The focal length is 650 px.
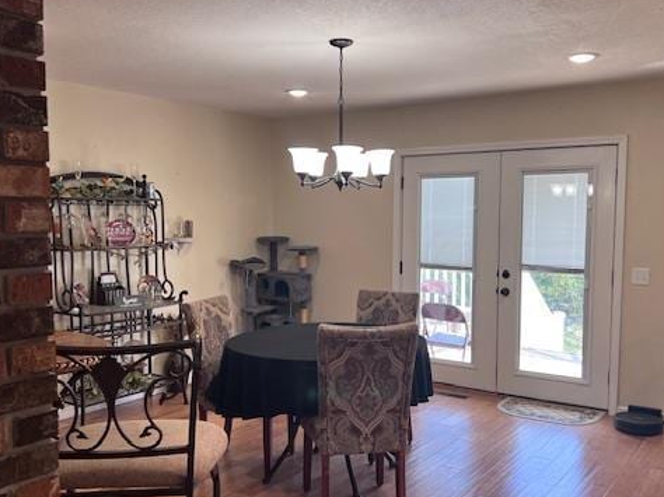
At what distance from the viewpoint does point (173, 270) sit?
212 inches

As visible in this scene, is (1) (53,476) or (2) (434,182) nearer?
(1) (53,476)

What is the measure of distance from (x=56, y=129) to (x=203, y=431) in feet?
10.1

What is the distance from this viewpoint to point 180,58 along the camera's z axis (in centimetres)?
387

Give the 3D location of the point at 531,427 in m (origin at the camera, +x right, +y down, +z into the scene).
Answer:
(1.35, 1.22, 4.34)

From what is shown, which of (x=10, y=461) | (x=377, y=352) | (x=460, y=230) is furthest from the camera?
(x=460, y=230)

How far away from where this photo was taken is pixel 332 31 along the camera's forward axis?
3.27 m

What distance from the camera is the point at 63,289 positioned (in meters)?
4.58

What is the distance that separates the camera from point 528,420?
4.49m

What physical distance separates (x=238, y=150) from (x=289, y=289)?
1338 mm

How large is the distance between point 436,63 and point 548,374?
8.15ft

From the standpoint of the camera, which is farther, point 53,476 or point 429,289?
point 429,289

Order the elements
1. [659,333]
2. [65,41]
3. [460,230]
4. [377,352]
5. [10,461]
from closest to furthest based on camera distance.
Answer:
[10,461], [377,352], [65,41], [659,333], [460,230]

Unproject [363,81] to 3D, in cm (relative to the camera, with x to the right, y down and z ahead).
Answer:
(22, -114, 450)

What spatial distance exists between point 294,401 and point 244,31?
6.03ft

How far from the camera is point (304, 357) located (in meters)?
3.15

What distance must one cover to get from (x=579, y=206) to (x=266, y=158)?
2.94m

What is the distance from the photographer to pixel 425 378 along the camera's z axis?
3467mm

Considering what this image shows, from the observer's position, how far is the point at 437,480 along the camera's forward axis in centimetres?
348

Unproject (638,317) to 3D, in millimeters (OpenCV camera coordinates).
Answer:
(2138, 480, 4482)

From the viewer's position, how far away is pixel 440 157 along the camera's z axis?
208 inches

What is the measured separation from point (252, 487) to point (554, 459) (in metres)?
1.76

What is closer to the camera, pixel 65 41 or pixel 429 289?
pixel 65 41
